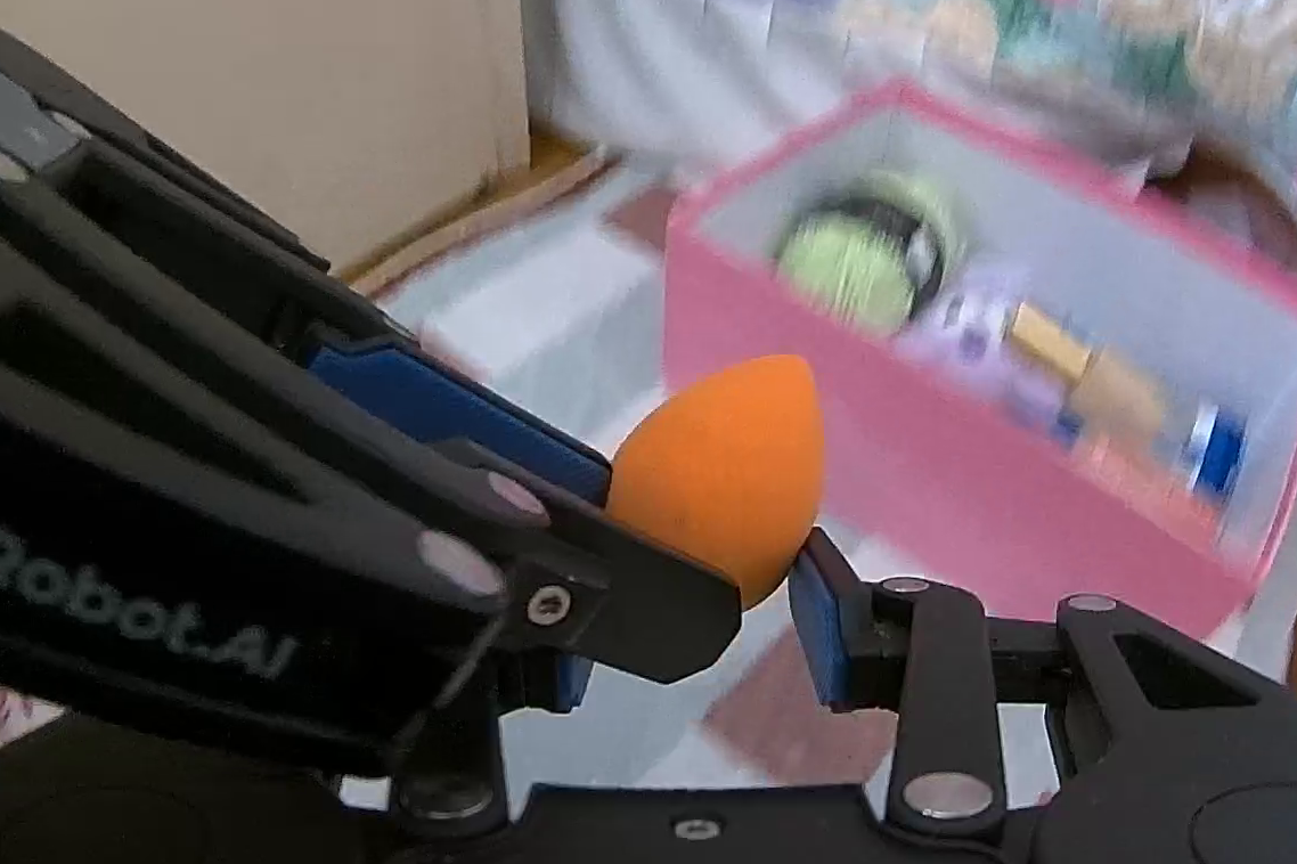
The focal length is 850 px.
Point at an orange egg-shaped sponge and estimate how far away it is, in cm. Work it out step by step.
Location: (720, 473)
Opposite edges: (660, 407), (816, 512)
Size in pixels = √((816 - 660)² + (512 - 407)²) = 188 px
True size ≈ 3.0 cm
Distance = focal length × true size / size in pixels = 850 × 3.0 / 188 = 13.6 cm
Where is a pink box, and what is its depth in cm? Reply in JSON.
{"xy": [987, 504], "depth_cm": 31.5}
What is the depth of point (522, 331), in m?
0.469
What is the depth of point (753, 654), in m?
0.339
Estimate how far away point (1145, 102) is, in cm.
43.4
